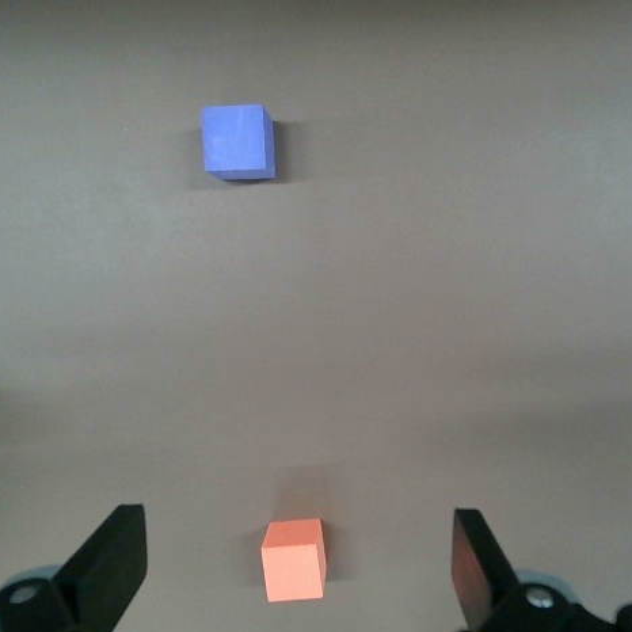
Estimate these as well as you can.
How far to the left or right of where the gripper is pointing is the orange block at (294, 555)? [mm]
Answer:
33 millimetres left
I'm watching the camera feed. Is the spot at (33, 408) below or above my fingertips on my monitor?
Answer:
above
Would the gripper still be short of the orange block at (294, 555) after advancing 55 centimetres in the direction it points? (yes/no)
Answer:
no
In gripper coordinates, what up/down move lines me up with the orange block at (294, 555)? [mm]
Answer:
231 millimetres down
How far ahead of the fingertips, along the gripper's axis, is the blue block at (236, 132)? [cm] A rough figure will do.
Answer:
~36 centimetres
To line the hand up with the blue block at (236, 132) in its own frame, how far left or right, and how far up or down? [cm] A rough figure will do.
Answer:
8 centimetres left and 21 centimetres up
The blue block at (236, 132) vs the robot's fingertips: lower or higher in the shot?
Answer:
higher
